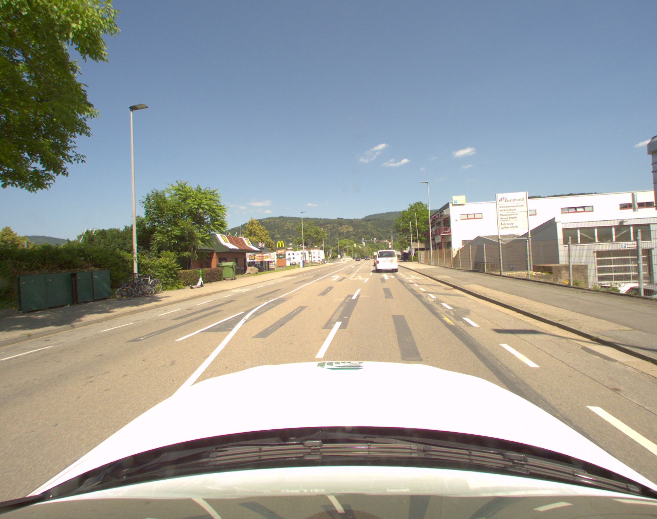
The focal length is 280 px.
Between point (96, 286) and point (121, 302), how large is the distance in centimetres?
136

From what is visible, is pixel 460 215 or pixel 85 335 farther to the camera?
pixel 460 215

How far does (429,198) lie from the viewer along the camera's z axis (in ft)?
100

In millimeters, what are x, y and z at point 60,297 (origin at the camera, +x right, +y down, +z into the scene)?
(-9882, 1369, 10767)

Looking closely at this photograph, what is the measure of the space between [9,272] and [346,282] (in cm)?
1305

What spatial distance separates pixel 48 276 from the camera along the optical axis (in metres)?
10.4

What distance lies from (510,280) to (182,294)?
1518 cm

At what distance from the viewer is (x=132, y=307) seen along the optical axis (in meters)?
10.8

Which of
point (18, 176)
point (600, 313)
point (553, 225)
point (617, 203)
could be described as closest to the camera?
point (600, 313)

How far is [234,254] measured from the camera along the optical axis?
132 feet

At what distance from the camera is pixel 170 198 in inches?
693

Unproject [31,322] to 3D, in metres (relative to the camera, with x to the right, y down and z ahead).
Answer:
(-8.64, 1.79, 8.54)

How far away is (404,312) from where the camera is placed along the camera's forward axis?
7.35 metres

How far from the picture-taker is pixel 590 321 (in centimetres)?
537

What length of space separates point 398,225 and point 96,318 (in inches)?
2021

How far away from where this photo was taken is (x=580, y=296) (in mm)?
7400

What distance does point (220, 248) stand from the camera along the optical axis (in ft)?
116

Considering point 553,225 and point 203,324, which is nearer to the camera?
point 203,324

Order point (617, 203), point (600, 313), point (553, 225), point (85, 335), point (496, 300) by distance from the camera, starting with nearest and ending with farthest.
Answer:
point (600, 313) → point (85, 335) → point (496, 300) → point (553, 225) → point (617, 203)

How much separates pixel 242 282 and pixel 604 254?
2748 cm

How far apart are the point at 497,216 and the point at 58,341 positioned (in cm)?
1848

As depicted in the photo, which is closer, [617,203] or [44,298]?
[44,298]

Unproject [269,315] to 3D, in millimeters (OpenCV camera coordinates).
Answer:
(-1541, 1455, 7475)
